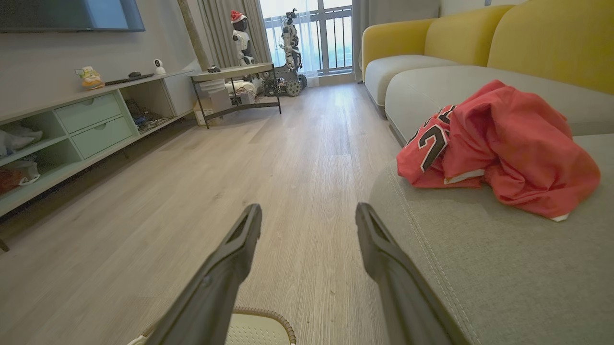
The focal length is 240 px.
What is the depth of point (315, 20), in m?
3.437
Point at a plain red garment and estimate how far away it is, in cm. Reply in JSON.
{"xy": [508, 139], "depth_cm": 26.5}
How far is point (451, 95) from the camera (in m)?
0.854
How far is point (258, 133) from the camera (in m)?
1.915
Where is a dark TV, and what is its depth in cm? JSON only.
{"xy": [103, 13], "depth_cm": 179.9}
